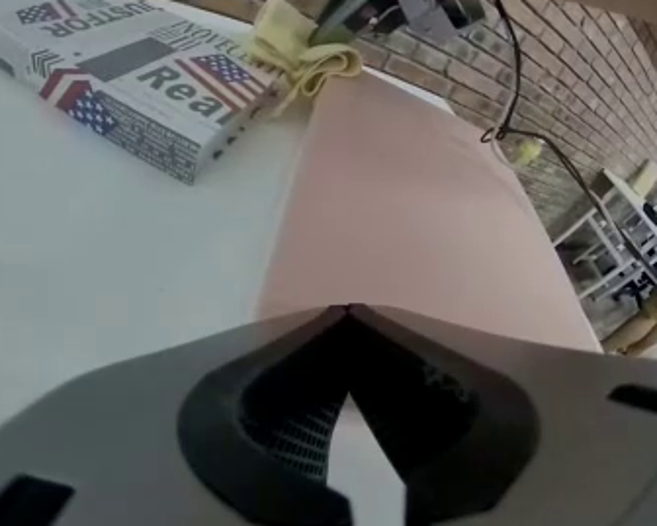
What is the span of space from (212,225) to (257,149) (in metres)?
0.082

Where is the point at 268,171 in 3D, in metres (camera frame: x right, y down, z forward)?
(-0.047, -0.068, 0.216)

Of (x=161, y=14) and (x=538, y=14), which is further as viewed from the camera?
(x=538, y=14)

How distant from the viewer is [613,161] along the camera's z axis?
1.180 metres

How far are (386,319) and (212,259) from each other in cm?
10.7

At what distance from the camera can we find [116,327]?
0.130 m

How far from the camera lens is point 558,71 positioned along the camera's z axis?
0.673m

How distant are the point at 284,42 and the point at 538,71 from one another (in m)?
0.918

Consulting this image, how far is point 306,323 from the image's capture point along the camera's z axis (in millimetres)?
107

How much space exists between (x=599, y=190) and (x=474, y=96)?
1.391m

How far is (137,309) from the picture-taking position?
13.8 cm

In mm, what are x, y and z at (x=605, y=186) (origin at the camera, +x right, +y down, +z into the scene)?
(1667, -326, 1343)

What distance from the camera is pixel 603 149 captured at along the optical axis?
1077mm

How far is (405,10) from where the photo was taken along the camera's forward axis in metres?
0.177

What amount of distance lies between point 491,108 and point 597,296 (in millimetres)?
2070

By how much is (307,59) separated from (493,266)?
0.242 m

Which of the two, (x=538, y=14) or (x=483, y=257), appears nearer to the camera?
(x=483, y=257)

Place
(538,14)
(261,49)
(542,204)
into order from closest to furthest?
(261,49)
(538,14)
(542,204)

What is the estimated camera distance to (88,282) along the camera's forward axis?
0.430ft

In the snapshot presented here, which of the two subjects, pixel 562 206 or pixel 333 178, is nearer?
pixel 333 178

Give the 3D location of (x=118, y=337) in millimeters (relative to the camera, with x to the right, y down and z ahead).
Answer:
(-96, 40, 128)

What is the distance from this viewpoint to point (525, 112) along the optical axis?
2.665ft

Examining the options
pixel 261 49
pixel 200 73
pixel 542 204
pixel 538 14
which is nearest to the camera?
pixel 200 73
